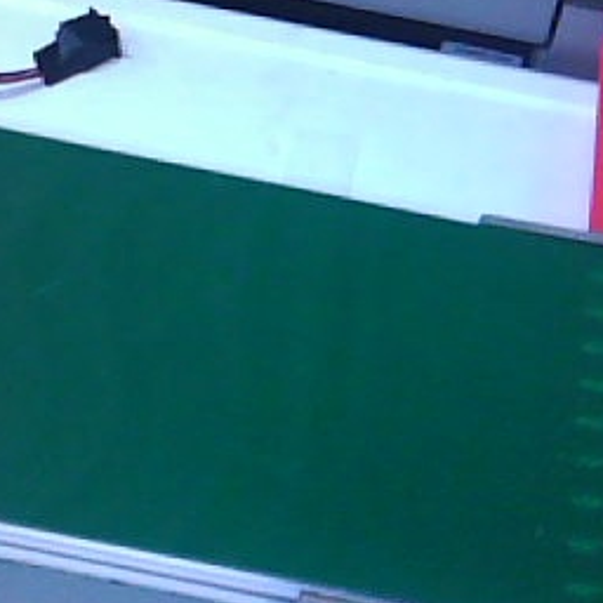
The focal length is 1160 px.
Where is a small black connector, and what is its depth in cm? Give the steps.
Pixel: (83, 43)
Endpoints: (37, 62), (117, 28)
Size in pixels = sqrt((117 - 37)^2 + (62 - 28)^2) = 87 px
Real size ≈ 3.9 cm
Depth = focal length * real size / size in pixels = 1160 * 3.9 / 87 = 52.0 cm
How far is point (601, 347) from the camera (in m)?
0.37
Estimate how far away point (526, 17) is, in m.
0.54
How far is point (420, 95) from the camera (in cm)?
53.1
